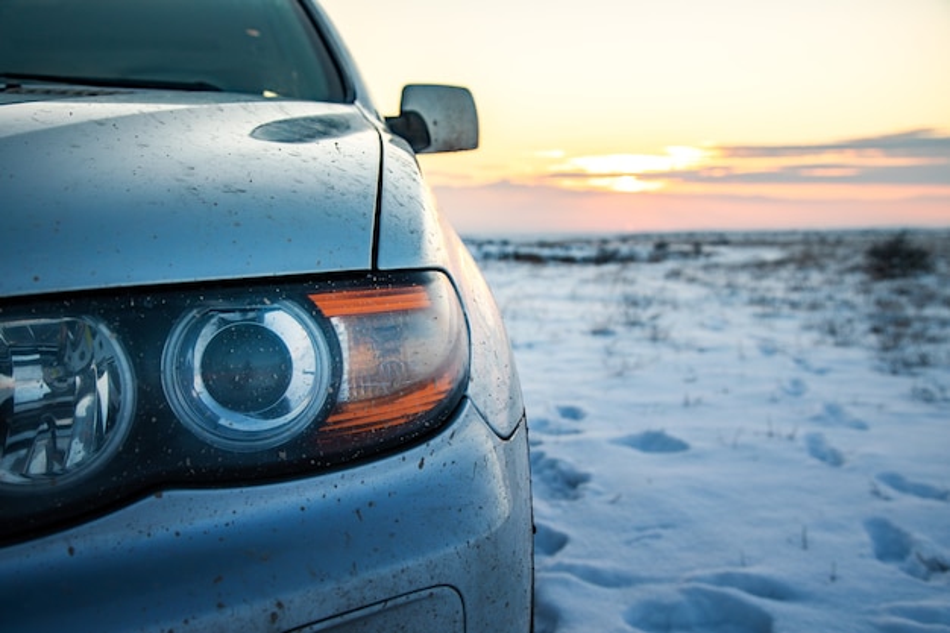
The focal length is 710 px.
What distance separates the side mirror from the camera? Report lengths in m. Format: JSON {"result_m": 1.59}
